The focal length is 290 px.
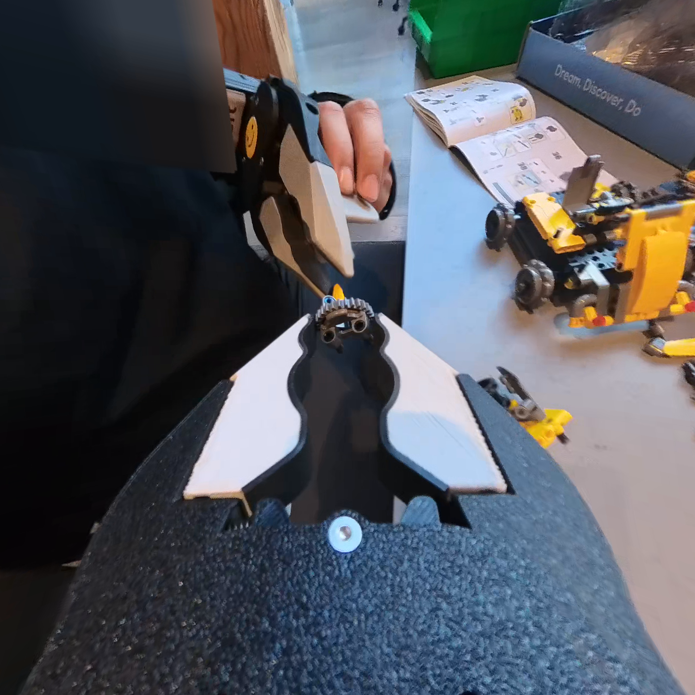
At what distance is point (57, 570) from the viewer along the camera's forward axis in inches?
9.72

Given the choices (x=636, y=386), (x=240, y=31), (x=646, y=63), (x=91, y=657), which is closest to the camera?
(x=91, y=657)

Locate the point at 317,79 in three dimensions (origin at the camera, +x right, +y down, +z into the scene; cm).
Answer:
(-24.4, -222.0, 241.1)

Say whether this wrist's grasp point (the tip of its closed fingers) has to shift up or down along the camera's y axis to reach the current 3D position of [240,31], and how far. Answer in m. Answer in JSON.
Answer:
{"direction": "up", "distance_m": 0.776}

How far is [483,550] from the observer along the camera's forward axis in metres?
0.05

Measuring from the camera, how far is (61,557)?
0.925 ft

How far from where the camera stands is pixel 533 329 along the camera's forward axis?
0.818ft

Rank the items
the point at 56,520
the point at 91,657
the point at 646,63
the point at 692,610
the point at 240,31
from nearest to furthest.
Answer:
the point at 91,657 → the point at 692,610 → the point at 56,520 → the point at 646,63 → the point at 240,31

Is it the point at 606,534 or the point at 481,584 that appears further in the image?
the point at 606,534

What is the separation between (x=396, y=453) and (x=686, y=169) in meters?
0.48

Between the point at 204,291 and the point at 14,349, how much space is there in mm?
130

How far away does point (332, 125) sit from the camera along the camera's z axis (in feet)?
0.63

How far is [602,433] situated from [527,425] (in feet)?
0.19

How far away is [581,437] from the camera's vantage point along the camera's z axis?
20.3cm

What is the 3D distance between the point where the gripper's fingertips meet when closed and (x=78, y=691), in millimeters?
134

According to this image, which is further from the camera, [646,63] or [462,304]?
[646,63]

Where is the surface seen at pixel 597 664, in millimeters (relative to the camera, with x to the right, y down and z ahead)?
(33, 42, 38)

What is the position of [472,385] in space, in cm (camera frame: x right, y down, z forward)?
(4.0, 1.2, 9.2)

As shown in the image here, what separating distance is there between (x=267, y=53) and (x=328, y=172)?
3.018 feet

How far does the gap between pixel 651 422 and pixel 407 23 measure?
406.5cm

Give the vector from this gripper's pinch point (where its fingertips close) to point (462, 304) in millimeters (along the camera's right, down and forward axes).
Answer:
(108, -26, 120)

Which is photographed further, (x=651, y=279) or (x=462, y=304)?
(x=462, y=304)

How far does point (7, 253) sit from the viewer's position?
0.18 m

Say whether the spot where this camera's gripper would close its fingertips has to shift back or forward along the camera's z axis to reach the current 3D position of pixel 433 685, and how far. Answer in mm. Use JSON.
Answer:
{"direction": "back", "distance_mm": 116}

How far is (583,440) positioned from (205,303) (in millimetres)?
323

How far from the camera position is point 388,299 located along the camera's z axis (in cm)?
39.2

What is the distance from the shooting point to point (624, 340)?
233 millimetres
